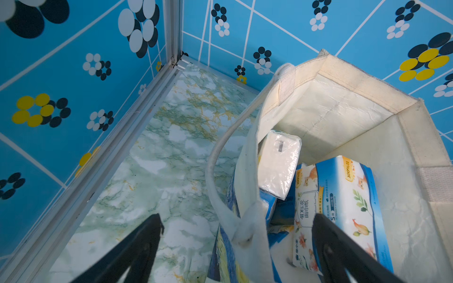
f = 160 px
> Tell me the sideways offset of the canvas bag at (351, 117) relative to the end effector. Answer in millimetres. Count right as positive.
196
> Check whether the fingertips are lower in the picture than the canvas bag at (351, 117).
yes
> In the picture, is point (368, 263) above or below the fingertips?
below
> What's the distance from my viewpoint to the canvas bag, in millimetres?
264
